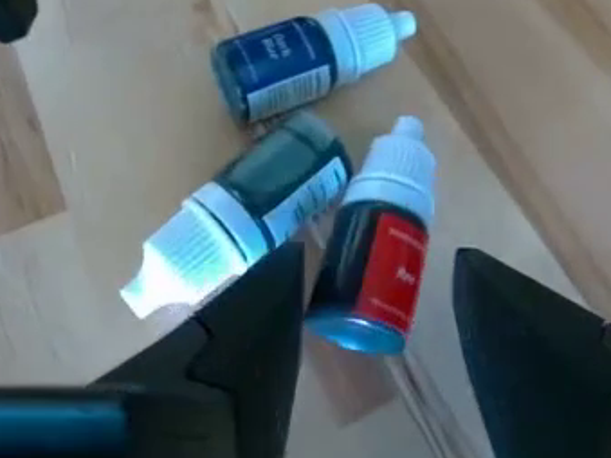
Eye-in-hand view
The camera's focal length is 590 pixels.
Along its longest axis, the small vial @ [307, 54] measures 0.05 metres.
